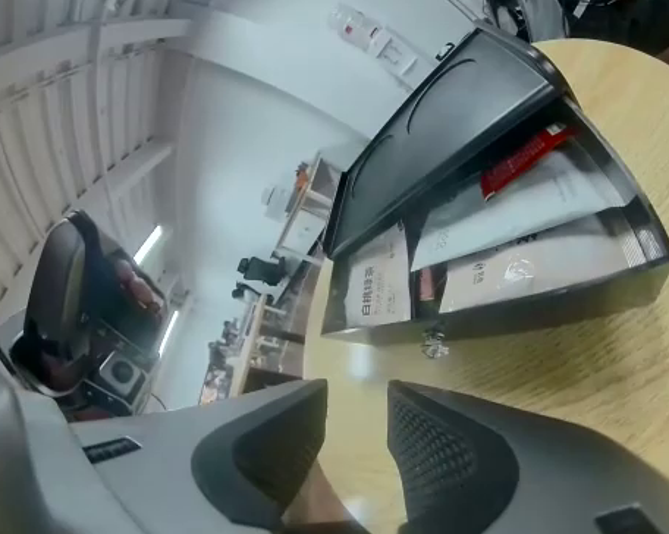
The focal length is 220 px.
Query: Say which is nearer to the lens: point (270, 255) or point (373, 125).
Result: Pretty sure it's point (373, 125).
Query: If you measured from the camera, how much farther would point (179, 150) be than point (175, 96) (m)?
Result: 0.79 meters more distance.
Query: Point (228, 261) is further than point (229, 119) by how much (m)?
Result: Something like 2.83 meters.
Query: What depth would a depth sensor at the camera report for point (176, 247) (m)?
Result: Depth: 5.60 meters.
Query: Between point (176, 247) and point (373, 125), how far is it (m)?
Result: Looks like 5.81 meters.
